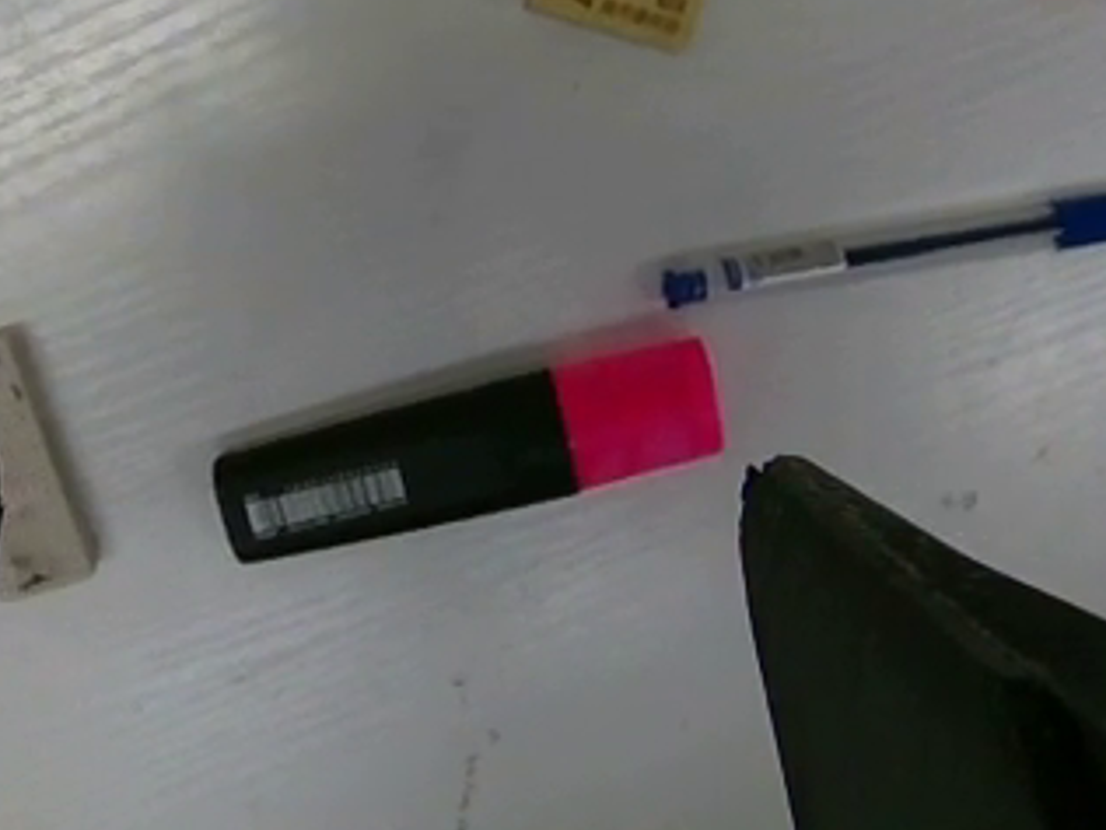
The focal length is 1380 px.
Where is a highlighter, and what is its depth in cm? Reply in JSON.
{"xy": [575, 429], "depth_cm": 28.0}
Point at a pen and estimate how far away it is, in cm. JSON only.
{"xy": [1097, 218], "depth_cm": 28.7}
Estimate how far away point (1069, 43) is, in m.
0.285
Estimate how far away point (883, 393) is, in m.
0.299
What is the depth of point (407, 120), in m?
0.279
